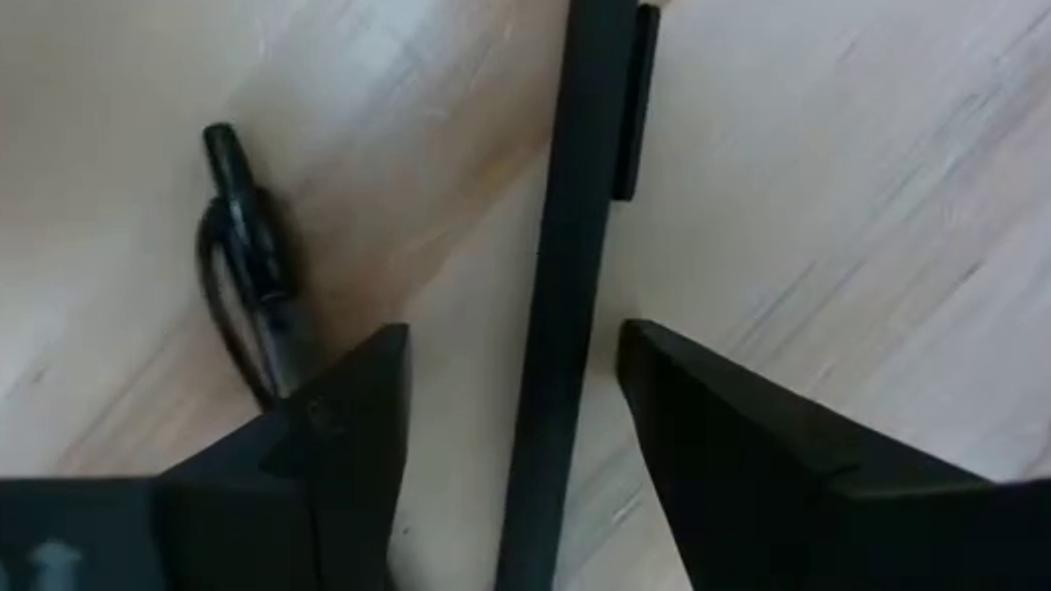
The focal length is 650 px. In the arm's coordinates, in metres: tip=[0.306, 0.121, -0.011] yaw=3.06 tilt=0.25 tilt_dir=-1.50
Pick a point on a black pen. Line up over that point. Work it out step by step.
Black pen: pixel (571, 231)
Where the gripper would land: (516, 349)
Offset right in the image ≈ 0.007 m
Offset up in the image ≈ 0.021 m
Image right, in the arm's axes = (cos(yaw), sin(yaw)) = (cos(3.06), sin(3.06)) = (-0.997, 0.082)
Image up, in the arm's axes = (-sin(yaw), cos(yaw)) = (-0.082, -0.997)
Move = offset right × image right + offset up × image up = 0.007 × (-0.997, 0.082) + 0.021 × (-0.082, -0.997) = (-0.009, -0.020) m
New position = tip + move = (0.306, 0.121) + (-0.009, -0.020) = (0.297, 0.101) m
Distance to move = √((-0.009)² + (-0.020)²) = 0.022 m
Lined up already (within 0.02 m)? 0.022 ≥ 0.02, so no
